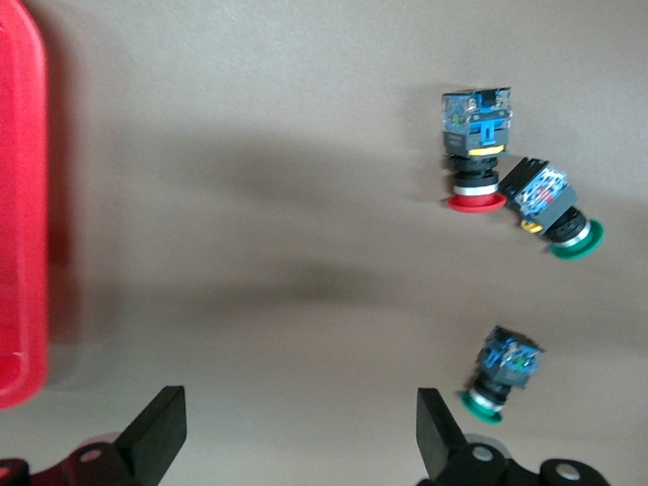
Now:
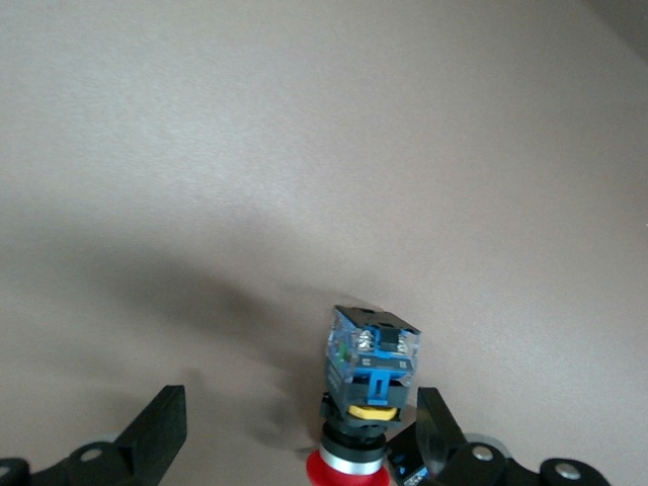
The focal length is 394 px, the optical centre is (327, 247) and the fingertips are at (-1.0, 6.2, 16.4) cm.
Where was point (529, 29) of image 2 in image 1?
out of view
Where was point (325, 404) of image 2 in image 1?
[452, 160]
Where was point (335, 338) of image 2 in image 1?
[449, 116]
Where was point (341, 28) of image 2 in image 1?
out of view
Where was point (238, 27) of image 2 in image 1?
out of view
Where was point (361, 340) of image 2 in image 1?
[469, 105]
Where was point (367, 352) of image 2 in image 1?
[475, 112]
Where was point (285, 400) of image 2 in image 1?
[421, 169]
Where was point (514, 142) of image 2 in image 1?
out of view
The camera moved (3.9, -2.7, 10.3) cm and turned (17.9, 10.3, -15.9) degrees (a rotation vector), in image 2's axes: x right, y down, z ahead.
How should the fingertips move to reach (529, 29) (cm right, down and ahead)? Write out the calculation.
In image 1: out of view, so can't triangulate
Depth ~ 20.3 cm
Right of the camera ~ 10.5 cm
Down from the camera ~ -11.4 cm
Offset = (right, down, depth) - fingertips = (10.5, -11.4, 20.3) - (-1.0, 6.2, 16.4) = (11.5, -17.6, 3.9) cm
If I closed now, would that point be between the fingertips? no
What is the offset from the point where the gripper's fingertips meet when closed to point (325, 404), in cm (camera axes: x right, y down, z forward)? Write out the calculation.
In image 1: (452, 160)
Lens distortion: small
Corrected for the turn = (452, 160) rotated by (-17.9, -10.3, 15.9) degrees = (378, 310)
Parallax in y = 310 - 404 = -94 px
Pixels from centre = 310 - 247 = 63 px
Depth = (focal length * move down - pixels from centre * move ahead) / parallax = (394 * (-2.7) - 63 * 10.3) / (-94) = (-1063.8 - 648.9) / (-94) = -1712.7 / (-94) = 18.2 cm
Right of the camera = (x - centre x) * depth / focal length = (325 - 327) * 18.2 / 394 = -0.1 cm
Down from the camera = (y - centre y) * depth / focal length = (404 - 247) * 18.2 / 394 = 7.3 cm
Offset = (right, down, depth) - fingertips = (-0.1, 7.3, 18.2) - (-1.0, 6.2, 16.4) = (0.9, 1.1, 1.8) cm
If I closed now, would that point be between the fingertips? no
